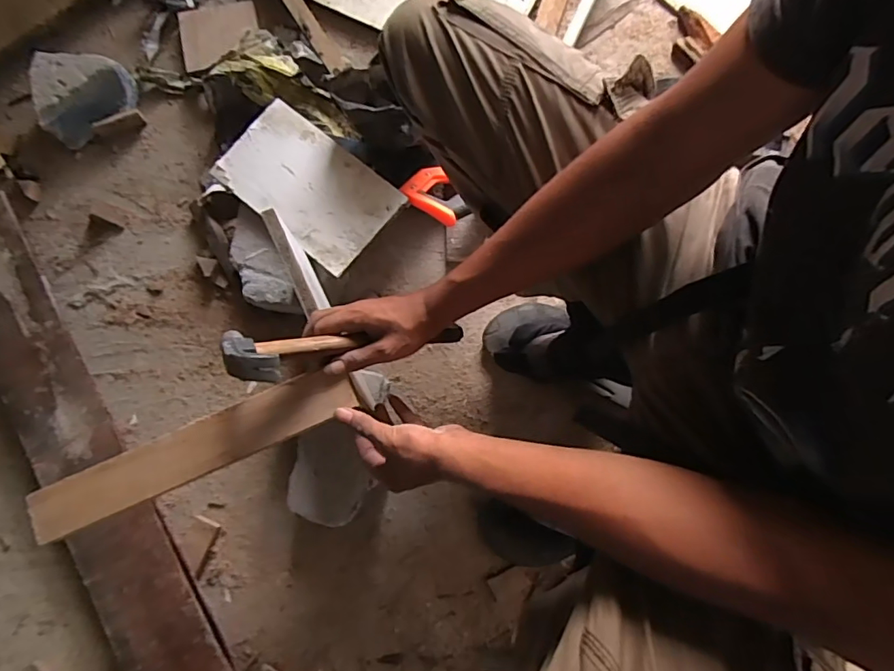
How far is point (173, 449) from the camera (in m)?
0.51
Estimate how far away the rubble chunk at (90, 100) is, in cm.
80.5
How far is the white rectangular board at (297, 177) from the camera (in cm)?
72.0
